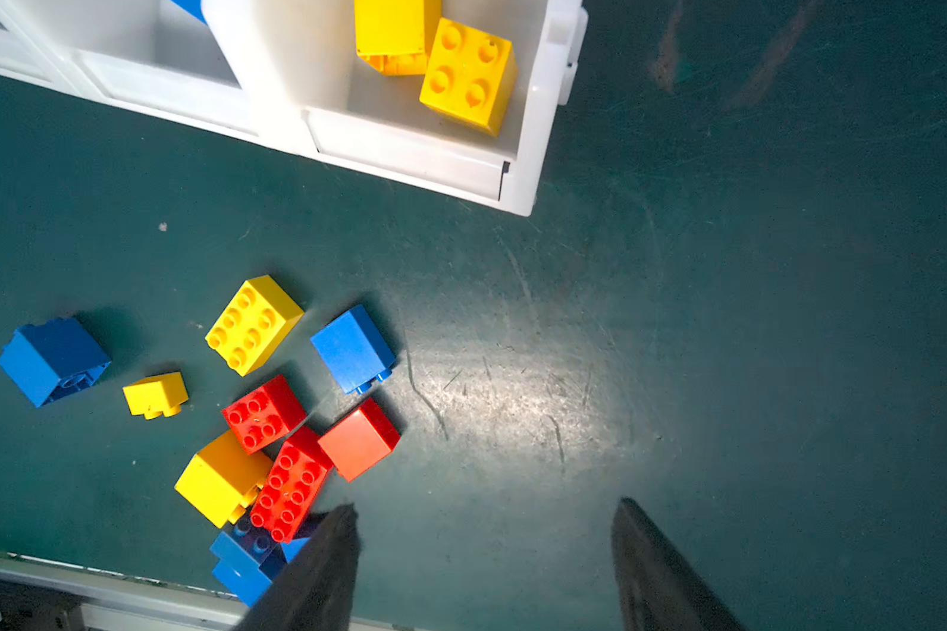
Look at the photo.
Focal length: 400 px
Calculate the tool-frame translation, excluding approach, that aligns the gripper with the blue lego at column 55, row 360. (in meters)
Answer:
The gripper should go 0.266m to the left and 0.050m down.
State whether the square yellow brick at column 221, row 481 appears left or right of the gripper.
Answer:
Going by the photo, left.
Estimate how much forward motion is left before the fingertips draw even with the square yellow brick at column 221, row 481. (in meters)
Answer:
The square yellow brick at column 221, row 481 is 0.112m ahead.
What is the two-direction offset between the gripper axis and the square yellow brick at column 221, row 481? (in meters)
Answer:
Go 0.154m to the left and 0.107m down.
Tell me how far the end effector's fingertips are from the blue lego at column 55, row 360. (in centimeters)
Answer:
roughly 30.9cm
